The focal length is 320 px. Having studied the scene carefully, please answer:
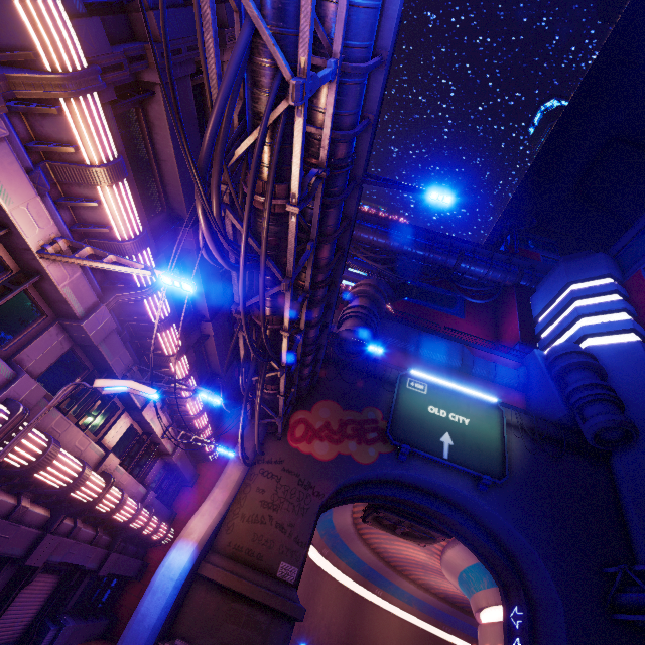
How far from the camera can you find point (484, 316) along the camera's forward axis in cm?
4522

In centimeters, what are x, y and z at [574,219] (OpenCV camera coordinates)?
(4724, -1933, 6034)

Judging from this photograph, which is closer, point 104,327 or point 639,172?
point 104,327

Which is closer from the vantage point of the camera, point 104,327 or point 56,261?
point 56,261

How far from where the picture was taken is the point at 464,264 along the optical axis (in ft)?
144

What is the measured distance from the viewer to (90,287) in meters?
8.02

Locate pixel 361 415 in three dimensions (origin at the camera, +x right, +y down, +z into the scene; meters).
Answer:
(2.63, 6.32, 21.86)

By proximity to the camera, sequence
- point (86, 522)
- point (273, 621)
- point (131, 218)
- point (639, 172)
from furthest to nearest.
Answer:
point (639, 172) → point (273, 621) → point (86, 522) → point (131, 218)

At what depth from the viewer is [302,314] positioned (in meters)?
14.3

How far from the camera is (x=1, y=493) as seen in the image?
7961mm

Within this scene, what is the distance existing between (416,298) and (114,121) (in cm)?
4304

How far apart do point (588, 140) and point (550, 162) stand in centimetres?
605

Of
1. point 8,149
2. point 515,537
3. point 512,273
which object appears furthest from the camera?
point 512,273

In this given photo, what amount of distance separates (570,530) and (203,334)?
23603 mm

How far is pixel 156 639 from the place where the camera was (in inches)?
452

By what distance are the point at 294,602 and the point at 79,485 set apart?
11.6 metres

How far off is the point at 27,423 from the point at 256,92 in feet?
28.7

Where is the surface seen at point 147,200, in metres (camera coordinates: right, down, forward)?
(-5.34, -3.74, 9.84)

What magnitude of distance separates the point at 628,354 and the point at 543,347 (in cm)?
863

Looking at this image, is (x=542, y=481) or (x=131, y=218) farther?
(x=542, y=481)

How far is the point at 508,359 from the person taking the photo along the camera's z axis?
29.5 meters

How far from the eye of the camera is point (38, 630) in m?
10.9

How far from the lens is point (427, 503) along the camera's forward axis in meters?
21.2
